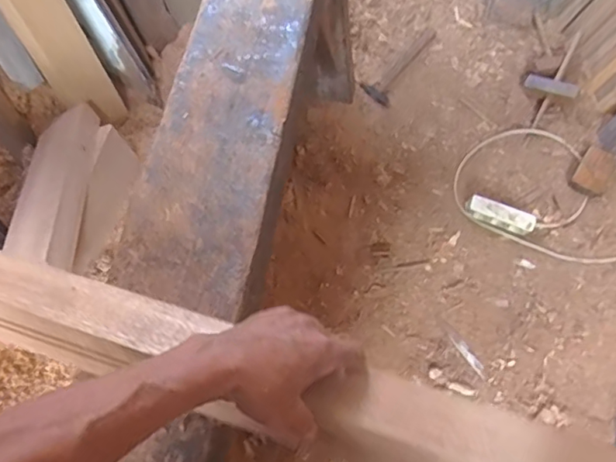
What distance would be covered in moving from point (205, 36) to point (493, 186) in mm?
856

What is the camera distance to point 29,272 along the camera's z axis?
22.60 inches

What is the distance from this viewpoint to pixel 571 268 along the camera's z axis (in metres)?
1.262

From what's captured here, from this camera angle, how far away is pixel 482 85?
1.499 meters

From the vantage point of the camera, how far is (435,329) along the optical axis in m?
1.249

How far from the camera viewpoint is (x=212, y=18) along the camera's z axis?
2.836ft

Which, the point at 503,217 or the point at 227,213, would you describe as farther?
the point at 503,217

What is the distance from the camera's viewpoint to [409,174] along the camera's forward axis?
4.658ft

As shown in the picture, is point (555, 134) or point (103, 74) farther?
point (555, 134)

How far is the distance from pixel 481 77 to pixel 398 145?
0.309 meters

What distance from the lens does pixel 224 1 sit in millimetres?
881

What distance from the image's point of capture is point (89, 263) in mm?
1010

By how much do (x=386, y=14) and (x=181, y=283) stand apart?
1239 millimetres

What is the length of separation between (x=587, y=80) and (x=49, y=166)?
133.7cm

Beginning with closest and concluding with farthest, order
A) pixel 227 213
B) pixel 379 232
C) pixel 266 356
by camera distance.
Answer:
1. pixel 266 356
2. pixel 227 213
3. pixel 379 232

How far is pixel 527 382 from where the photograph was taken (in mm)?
1163

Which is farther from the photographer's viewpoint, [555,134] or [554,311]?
[555,134]

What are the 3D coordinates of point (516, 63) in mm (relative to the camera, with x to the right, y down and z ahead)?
(577, -465, 1523)

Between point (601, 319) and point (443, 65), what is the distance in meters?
0.776

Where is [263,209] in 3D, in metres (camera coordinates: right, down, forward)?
(-0.057, -0.027, 0.700)

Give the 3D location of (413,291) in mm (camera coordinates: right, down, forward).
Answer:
(249, 143, 1291)

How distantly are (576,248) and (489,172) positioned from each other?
281 mm

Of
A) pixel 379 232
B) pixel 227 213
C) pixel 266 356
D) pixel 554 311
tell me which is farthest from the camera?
pixel 379 232
